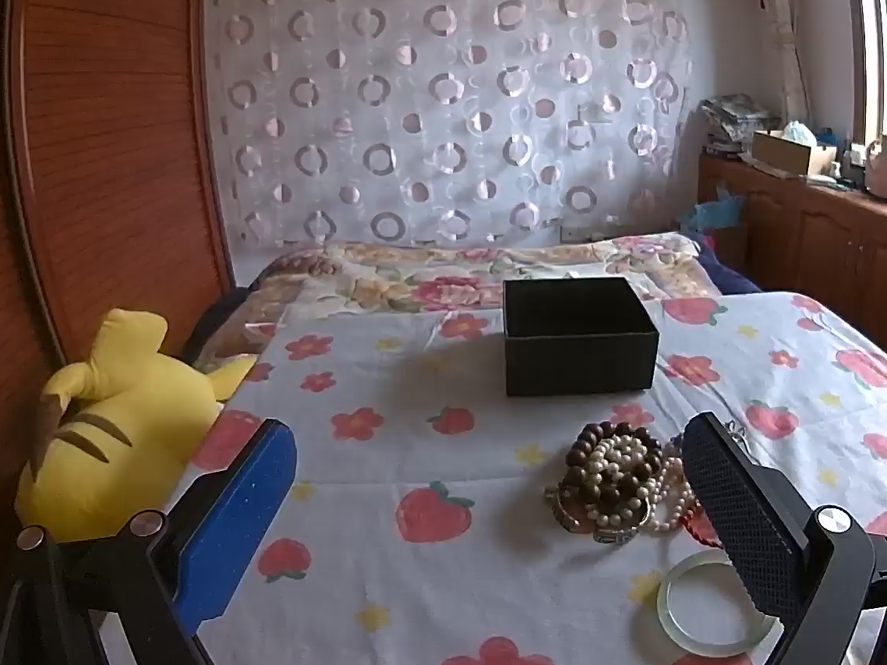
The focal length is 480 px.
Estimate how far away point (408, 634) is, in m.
0.196
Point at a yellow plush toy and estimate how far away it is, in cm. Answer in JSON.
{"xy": [102, 464], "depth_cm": 39.5}
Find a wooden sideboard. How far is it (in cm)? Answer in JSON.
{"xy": [847, 249], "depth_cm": 130.8}
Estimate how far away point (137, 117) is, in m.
0.800
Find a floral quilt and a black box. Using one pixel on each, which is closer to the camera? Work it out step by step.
Floral quilt: at (327, 281), depth ≈ 127.7 cm
Black box: at (578, 337), depth ≈ 37.1 cm
Comparison: 37.1 < 127.7
Closer: black box
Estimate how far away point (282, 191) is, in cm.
209.2
